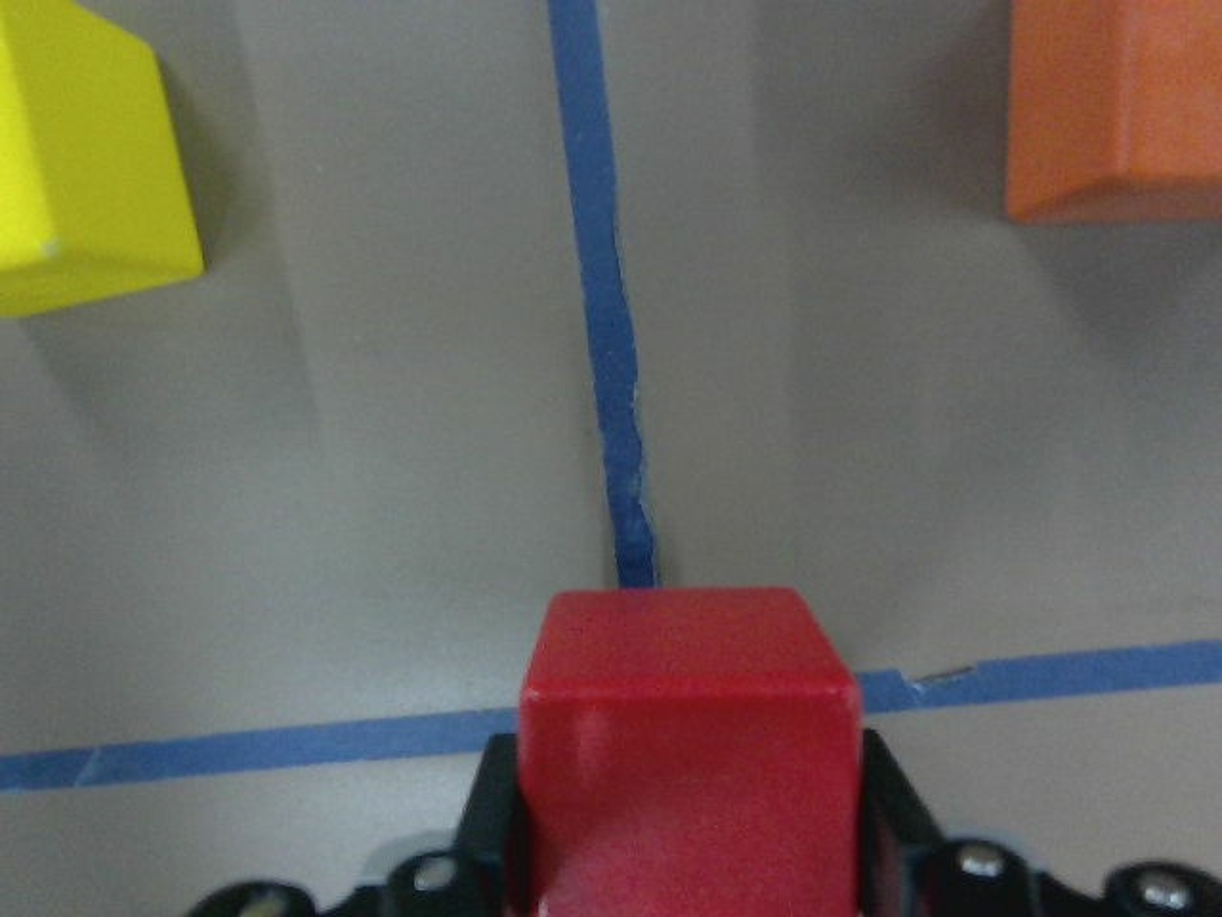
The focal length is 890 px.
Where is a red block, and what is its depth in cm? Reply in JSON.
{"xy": [690, 736], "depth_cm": 13.0}
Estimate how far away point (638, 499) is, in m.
0.194
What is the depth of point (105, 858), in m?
0.217
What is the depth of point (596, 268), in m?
0.188
